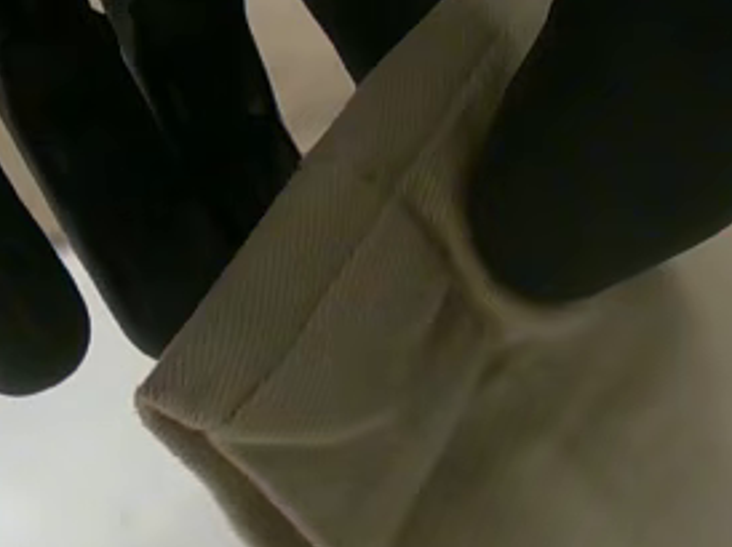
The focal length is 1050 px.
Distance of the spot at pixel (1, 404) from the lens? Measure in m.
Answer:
Somewhere near 0.388 metres.
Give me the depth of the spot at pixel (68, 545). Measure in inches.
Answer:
The depth is 12.5 inches.
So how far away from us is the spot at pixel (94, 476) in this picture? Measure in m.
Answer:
Its depth is about 0.335 metres.
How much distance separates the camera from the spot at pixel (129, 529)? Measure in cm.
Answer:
About 31.0 centimetres.
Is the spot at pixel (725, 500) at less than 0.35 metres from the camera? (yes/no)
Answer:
Yes
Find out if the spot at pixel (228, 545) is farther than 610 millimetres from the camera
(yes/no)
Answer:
No
